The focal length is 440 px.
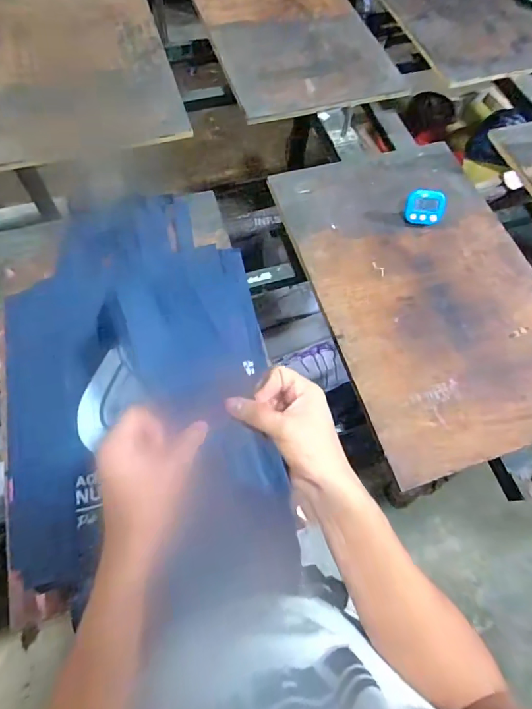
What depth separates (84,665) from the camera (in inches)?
14.47

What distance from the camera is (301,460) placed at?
0.409m

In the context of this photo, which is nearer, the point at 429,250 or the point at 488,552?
the point at 429,250

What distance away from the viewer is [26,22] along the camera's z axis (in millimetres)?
1016

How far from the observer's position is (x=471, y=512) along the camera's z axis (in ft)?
5.075

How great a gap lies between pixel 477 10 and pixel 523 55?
22.8 cm

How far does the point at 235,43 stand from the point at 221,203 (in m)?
1.003

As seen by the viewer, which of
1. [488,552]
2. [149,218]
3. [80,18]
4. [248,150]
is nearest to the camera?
[149,218]

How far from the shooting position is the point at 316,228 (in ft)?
2.629

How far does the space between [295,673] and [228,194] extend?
6.405 feet

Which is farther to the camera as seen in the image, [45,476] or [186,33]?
[186,33]

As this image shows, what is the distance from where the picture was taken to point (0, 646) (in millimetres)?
1355

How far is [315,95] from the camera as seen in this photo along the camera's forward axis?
3.117ft

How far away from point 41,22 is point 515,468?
141.8cm

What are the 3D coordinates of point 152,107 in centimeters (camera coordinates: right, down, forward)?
(-25.8, -56.5, 94.1)

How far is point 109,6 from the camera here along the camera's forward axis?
3.461 ft

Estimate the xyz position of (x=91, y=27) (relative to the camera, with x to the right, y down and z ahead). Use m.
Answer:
(-0.443, -0.831, 1.018)

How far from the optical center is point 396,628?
0.413 meters

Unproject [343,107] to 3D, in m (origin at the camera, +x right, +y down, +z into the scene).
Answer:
(0.166, -0.534, 0.893)

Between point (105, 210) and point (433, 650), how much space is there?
765 mm

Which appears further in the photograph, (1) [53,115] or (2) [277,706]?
(1) [53,115]

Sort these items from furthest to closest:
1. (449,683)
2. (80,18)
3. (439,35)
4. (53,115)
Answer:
(439,35) → (80,18) → (53,115) → (449,683)

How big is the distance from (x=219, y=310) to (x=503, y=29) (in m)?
1.157
